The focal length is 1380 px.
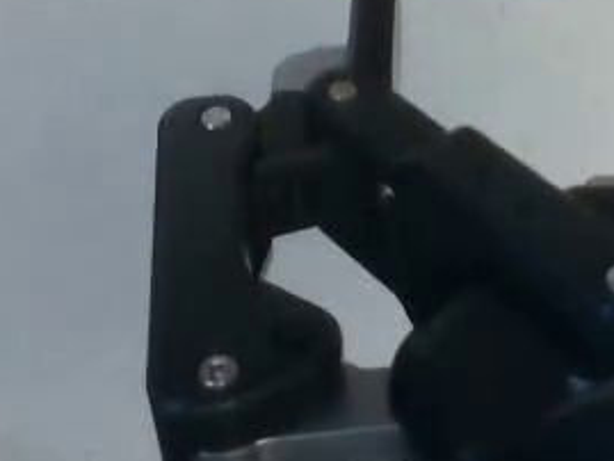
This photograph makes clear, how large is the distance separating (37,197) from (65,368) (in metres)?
0.095

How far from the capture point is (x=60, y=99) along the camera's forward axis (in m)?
0.543

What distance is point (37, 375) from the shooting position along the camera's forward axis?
2.100 feet

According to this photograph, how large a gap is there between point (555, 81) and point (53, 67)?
188 mm

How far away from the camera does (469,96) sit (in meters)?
0.513

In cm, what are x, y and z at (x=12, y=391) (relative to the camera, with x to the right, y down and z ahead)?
(-13.0, 7.2, 64.9)

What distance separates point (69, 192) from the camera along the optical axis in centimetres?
57.2

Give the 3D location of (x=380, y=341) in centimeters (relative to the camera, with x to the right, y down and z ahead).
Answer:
(3.1, 4.7, 59.6)

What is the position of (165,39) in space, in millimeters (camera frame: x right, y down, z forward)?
(-52, -70, 519)

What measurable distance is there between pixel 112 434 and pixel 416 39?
25.9 cm

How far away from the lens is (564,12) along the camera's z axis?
19.10 inches

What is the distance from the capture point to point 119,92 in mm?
537

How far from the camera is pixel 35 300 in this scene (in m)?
0.611

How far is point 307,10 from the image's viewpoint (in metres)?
0.502

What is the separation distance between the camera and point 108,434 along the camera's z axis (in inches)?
25.91
